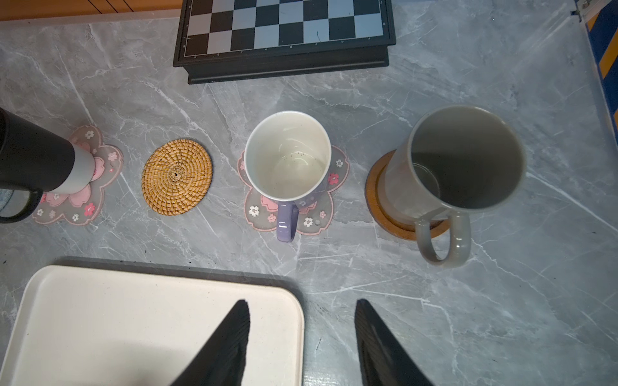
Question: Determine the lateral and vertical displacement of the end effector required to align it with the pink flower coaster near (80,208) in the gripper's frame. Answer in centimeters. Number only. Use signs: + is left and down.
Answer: +32.6, +8.5

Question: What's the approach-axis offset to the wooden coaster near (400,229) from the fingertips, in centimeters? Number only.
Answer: 14.5

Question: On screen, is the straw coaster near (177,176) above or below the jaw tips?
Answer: above

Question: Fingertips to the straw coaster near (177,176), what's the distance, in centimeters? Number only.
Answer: 29.0

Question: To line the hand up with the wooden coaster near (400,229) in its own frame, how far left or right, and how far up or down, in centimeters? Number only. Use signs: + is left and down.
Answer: -11.9, +7.0

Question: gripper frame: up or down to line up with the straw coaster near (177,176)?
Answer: down

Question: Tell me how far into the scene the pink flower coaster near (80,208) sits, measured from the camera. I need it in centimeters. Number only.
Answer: 32.4

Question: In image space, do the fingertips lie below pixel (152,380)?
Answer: no

